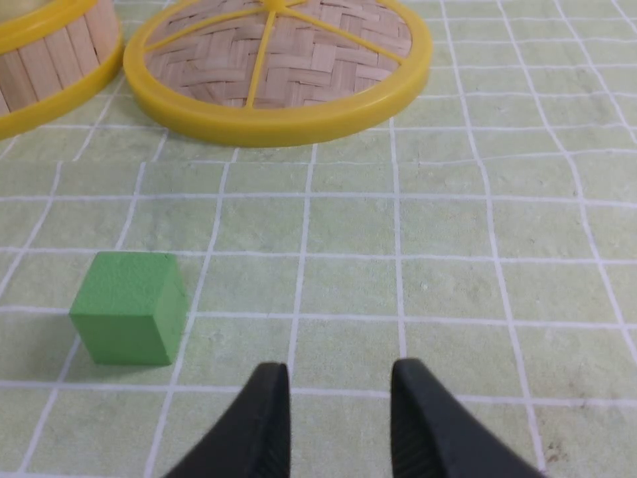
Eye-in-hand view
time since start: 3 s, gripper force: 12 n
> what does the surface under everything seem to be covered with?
it looks like a cloth with a grid of pale lines.
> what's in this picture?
a green cube and some round woven items with yellow rims sit on a pale green cloth with a white grid pattern, with two dark gripper fingers at the bottom.
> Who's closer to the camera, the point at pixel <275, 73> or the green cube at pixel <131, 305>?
green cube
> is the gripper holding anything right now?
no, it's empty
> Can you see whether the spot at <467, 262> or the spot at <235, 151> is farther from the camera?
spot at <235, 151>
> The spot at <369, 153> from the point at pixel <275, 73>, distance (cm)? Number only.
8.3
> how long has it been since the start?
it's been 3 s since the start.
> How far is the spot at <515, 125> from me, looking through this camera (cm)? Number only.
38.8
